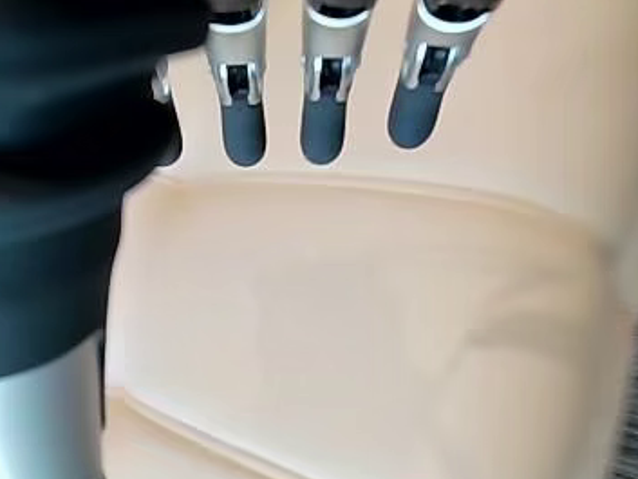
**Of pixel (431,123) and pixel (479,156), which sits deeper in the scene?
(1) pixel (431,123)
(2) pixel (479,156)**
(2)

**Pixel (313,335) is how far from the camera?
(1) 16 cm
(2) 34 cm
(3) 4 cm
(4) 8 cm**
(2)

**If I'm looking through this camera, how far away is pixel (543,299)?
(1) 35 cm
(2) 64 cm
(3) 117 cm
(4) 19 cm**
(1)

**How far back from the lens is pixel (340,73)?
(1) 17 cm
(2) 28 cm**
(1)

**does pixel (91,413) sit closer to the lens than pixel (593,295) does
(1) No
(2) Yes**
(2)

